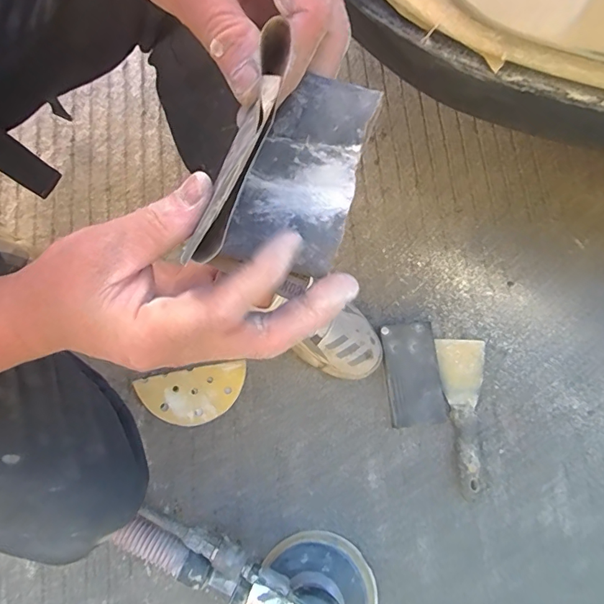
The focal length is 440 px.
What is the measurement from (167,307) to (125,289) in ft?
0.077

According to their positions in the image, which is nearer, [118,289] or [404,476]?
[118,289]

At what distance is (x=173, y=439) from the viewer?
1.840ft

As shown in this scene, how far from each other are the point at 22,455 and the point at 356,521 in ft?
1.243

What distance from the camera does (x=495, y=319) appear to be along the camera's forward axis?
23.74 inches

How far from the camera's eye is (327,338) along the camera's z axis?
1.732 feet

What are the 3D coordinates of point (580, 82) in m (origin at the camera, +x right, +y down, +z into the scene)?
(0.184, -0.145, 0.290)

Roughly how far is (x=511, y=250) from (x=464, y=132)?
19.3cm

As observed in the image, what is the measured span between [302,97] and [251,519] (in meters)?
0.502

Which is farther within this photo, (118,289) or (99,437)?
(99,437)

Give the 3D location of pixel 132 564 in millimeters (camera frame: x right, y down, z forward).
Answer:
(-206, 319, 534)

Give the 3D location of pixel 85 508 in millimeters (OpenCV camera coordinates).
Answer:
(-181, 173, 367)

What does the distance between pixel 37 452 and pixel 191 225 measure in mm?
276

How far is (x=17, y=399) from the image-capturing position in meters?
0.353

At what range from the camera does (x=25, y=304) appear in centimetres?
20.2

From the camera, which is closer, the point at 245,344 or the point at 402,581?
the point at 245,344

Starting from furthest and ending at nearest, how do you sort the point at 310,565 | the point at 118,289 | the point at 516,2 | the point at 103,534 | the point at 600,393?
the point at 600,393 > the point at 310,565 > the point at 103,534 > the point at 516,2 > the point at 118,289

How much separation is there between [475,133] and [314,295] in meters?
0.586

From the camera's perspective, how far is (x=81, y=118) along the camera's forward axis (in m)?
0.654

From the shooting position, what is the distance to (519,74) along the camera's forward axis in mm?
302

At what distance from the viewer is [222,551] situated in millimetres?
474

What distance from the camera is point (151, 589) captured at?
528mm

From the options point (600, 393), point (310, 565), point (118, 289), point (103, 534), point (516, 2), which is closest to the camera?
point (118, 289)
